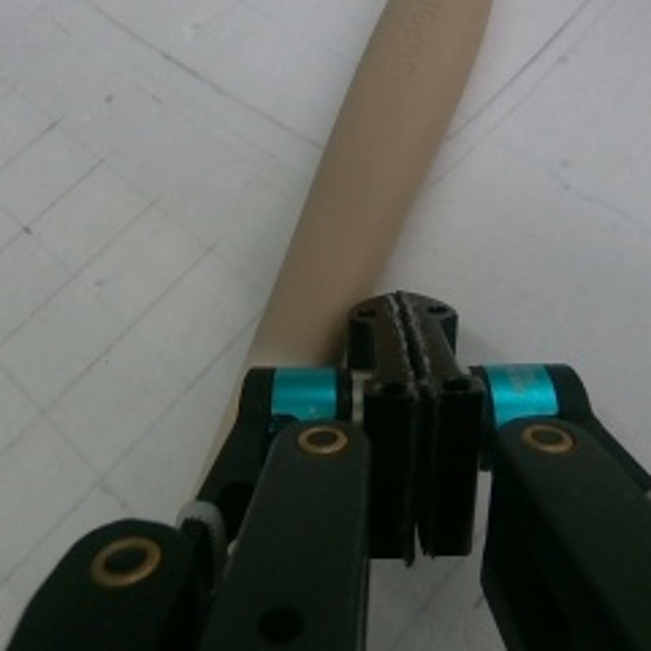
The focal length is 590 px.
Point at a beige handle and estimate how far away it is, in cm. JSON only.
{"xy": [410, 80], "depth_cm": 10.5}
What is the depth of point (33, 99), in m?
0.150
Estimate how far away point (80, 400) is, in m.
0.117
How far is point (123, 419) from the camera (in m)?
0.114
